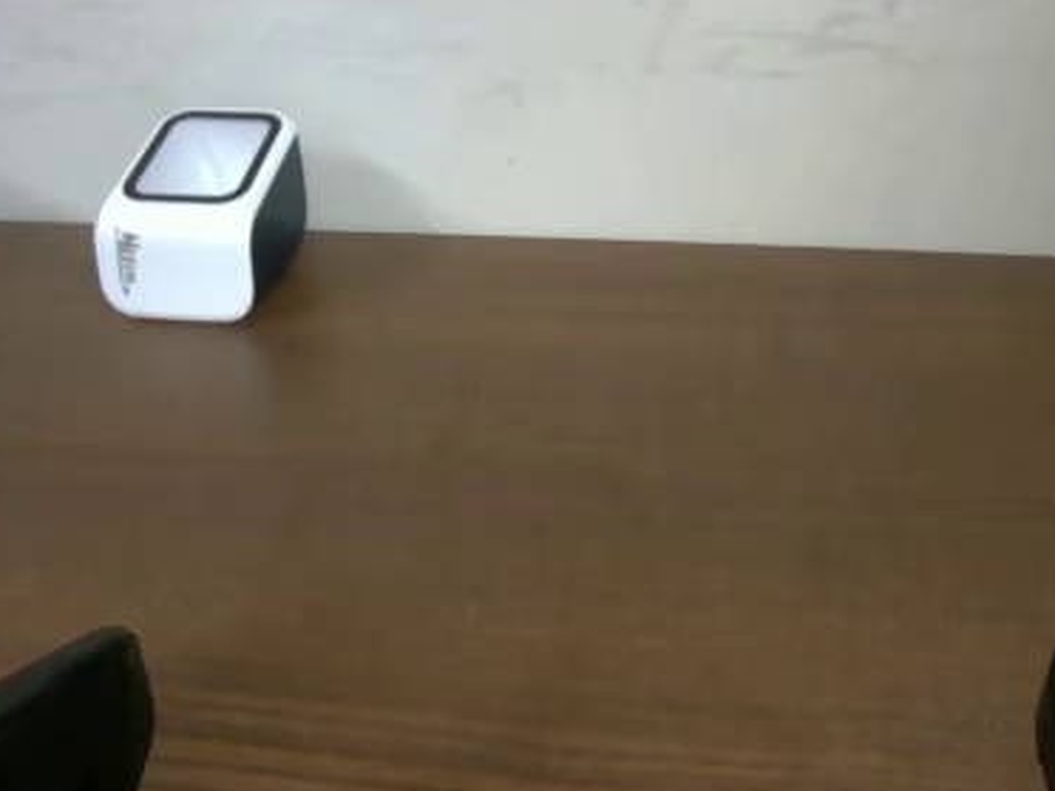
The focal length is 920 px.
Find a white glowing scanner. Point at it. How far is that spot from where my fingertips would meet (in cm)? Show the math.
Where the fingertips would meet: at (588, 680), depth ≈ 9.5 cm
White glowing scanner: at (205, 214), depth ≈ 49.8 cm
Forward = object depth − fingertip depth = 49.8 − 9.5 = 40.3 cm
Right of the fingertips ≈ -20.9 cm
Down from the fingertips ≈ -10.5 cm
Straight-line distance = √(forward² + right² + down²) = √(40.3² + (-20.9)² + (-10.5)²) = 46.6 cm
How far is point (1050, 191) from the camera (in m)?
0.596
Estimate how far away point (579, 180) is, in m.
0.614
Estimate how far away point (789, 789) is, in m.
0.272
